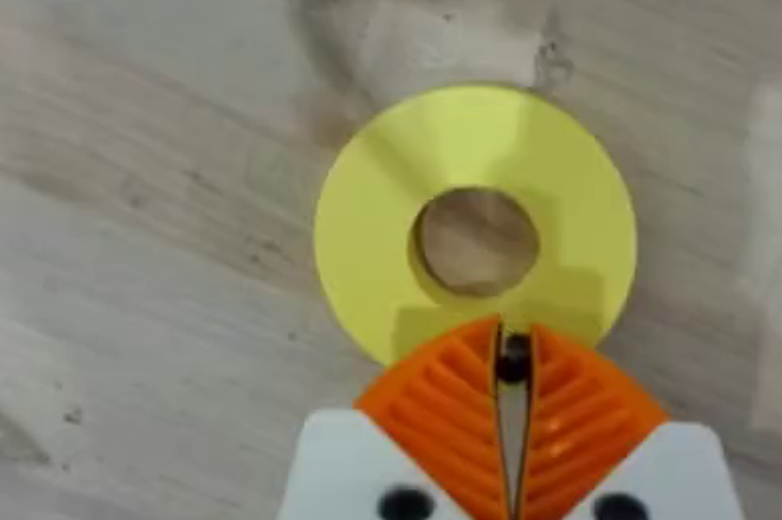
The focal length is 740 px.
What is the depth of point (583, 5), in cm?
19.8
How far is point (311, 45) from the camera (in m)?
0.20
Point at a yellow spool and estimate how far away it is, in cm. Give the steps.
Location: (488, 138)
Opposite edges: (315, 235), (630, 204)
Apparent size = sqrt((630 - 315)^2 + (235 - 204)^2) = 317 px
Physical size ≈ 8.7 cm
Depth = focal length * physical size / apparent size = 740 * 8.7 / 317 = 20.3 cm
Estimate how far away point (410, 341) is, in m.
0.22
